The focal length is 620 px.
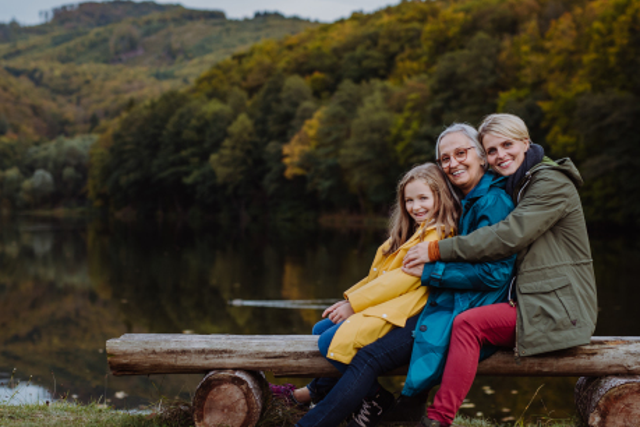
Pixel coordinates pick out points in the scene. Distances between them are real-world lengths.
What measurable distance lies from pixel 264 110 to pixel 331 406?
65996 millimetres

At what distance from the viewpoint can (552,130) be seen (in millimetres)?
35515

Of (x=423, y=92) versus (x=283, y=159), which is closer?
(x=423, y=92)

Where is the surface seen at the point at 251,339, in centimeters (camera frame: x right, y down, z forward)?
(-46, 85, 417)

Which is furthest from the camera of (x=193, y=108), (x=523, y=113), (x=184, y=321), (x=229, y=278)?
(x=193, y=108)

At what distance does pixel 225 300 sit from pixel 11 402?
944cm

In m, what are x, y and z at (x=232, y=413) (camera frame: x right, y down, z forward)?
(-0.59, 1.35, 4.14)

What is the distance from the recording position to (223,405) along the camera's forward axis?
4141mm

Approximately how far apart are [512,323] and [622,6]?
35.7 m

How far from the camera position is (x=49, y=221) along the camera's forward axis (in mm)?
64159

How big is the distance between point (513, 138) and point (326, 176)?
50.5 meters

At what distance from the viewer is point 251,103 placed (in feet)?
239

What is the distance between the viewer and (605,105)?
103 ft

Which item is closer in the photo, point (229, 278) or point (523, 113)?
point (229, 278)

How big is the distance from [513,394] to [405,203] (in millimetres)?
4868

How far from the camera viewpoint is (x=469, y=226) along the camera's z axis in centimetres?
404

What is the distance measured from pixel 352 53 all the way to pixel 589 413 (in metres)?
73.8

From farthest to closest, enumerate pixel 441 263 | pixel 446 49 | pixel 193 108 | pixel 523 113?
pixel 193 108
pixel 446 49
pixel 523 113
pixel 441 263

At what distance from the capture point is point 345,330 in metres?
3.83

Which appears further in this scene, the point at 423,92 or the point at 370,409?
the point at 423,92

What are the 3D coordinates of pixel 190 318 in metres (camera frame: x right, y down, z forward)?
(-2.68, 2.18, 12.77)

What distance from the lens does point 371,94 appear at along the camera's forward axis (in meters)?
56.3

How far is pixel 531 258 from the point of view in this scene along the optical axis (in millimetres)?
3787
